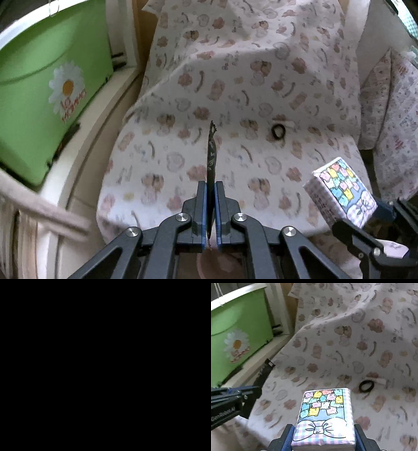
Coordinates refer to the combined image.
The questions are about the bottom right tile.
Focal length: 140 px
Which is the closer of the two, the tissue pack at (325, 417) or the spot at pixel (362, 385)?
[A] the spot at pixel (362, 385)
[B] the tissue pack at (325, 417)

B

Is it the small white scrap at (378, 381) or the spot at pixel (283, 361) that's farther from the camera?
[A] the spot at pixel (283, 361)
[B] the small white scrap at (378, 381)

A

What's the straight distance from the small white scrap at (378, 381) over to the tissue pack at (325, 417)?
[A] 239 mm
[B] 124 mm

A

